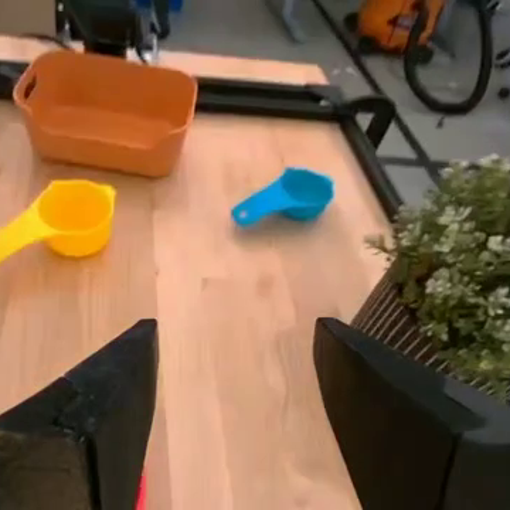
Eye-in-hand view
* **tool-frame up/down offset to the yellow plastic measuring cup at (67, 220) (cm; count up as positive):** -7.5
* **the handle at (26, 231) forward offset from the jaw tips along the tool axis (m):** 0.307
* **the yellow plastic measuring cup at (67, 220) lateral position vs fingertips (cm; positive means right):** -14.0
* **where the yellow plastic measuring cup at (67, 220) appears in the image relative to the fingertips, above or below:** above
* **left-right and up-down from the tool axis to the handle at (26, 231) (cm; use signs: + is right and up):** (-16.5, -7.2)
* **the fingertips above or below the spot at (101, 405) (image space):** above
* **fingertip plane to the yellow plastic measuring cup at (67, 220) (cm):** 35.7
